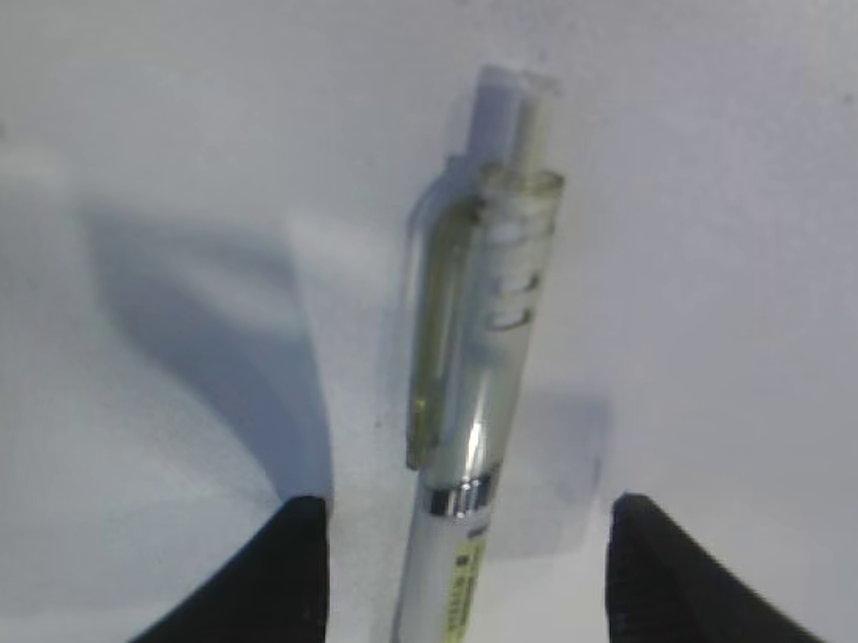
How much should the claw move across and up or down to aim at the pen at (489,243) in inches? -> 0.1 inches to the right and 2.0 inches up
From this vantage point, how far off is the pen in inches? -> ~3.7 inches
